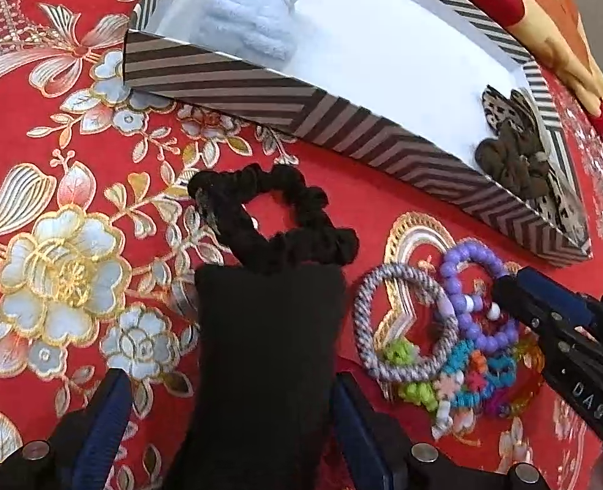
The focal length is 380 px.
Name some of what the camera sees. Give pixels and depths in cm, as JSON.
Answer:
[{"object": "black pouch", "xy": [264, 413], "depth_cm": 10.0}, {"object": "black scrunchie", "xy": [275, 218], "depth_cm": 15.9}]

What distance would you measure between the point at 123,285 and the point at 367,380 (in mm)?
101

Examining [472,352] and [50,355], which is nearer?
[50,355]

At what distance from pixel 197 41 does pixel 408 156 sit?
0.11 m

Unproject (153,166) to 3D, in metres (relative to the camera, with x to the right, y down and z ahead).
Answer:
(-0.059, -0.033, 0.144)

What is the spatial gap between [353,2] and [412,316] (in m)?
0.23

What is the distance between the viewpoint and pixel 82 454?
6.5 centimetres

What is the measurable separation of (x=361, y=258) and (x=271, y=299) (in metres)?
0.07

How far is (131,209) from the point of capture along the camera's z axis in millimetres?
135

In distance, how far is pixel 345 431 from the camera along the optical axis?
9.8 centimetres

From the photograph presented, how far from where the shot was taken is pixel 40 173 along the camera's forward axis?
0.402 ft

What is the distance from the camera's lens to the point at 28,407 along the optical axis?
0.10 m

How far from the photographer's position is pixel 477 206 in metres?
0.20

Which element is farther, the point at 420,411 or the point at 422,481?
the point at 420,411

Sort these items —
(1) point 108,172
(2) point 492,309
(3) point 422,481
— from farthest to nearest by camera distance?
(2) point 492,309, (1) point 108,172, (3) point 422,481

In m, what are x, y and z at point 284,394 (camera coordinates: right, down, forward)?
(-0.004, 0.043, 0.104)

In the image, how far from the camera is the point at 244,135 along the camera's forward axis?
0.544 ft

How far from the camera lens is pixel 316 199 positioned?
0.524 feet
